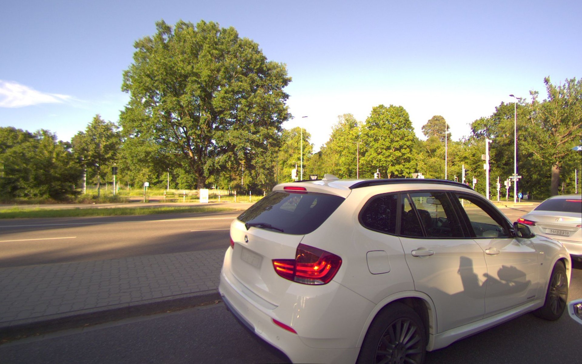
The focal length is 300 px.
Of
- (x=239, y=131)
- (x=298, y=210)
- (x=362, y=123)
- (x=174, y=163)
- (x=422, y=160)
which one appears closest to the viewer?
(x=298, y=210)

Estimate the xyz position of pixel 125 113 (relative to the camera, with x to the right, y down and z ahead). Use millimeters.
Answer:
(-18438, -7460, 32813)

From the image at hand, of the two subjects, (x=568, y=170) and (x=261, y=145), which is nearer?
(x=261, y=145)

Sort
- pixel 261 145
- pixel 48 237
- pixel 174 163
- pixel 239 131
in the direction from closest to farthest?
pixel 48 237
pixel 239 131
pixel 174 163
pixel 261 145

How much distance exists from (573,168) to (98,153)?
71.6 m

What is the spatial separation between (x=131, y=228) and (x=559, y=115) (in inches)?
2210

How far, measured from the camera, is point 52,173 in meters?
20.1

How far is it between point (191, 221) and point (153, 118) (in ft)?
69.6

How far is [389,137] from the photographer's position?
76082 millimetres

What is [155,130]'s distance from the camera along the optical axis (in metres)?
30.9

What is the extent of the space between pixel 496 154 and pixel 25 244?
86186mm

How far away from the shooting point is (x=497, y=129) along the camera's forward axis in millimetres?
70726

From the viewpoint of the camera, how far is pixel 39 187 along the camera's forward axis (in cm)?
1905

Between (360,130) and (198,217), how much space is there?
64263mm

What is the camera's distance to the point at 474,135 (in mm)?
76701

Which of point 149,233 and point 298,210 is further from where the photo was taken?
point 149,233

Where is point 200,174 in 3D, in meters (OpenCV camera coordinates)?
(-11.70, -1.15, 37.68)

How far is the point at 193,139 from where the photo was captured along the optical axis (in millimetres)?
34004

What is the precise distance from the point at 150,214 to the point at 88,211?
9.33 feet

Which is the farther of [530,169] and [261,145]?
[530,169]

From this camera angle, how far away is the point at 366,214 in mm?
2270

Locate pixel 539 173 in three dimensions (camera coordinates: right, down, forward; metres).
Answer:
(44.90, -1.91, 54.44)

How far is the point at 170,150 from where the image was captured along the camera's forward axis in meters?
35.8
